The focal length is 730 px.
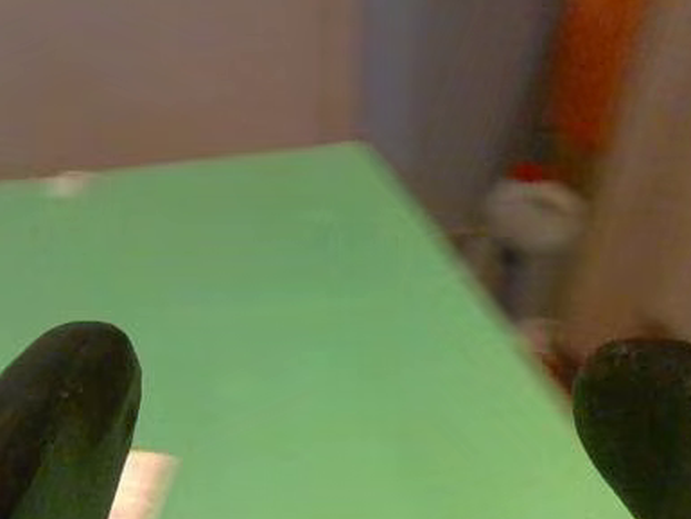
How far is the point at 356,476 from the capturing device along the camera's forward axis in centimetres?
30.0

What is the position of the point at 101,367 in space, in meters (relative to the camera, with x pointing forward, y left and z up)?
(0.086, 0.030, -0.013)

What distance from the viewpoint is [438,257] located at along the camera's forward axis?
0.447 meters

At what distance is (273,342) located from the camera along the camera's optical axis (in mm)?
375

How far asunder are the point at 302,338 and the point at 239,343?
3.3 cm

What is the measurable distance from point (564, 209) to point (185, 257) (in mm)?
693

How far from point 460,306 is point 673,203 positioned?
1.704 feet

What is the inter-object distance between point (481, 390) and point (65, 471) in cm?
29.4

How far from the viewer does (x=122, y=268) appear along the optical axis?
43.6 centimetres

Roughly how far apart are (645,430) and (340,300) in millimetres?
323

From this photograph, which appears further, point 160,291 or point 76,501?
point 160,291

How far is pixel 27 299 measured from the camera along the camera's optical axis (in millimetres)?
408

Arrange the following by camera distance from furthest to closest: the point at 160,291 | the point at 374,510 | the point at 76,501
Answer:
1. the point at 160,291
2. the point at 374,510
3. the point at 76,501

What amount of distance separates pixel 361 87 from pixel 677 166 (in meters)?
0.416

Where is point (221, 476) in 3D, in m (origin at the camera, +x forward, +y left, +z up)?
(0.296, 0.052, -0.091)

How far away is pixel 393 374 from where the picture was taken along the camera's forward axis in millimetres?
355

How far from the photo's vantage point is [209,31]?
0.915m

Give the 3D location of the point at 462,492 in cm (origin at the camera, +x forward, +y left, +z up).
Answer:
(29.4, -4.8, -9.6)

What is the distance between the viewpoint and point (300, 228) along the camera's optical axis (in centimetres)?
47.8

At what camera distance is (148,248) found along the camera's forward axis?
457mm

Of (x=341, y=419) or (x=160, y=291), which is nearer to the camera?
(x=341, y=419)

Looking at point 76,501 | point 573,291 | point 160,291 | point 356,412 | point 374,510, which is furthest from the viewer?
point 573,291
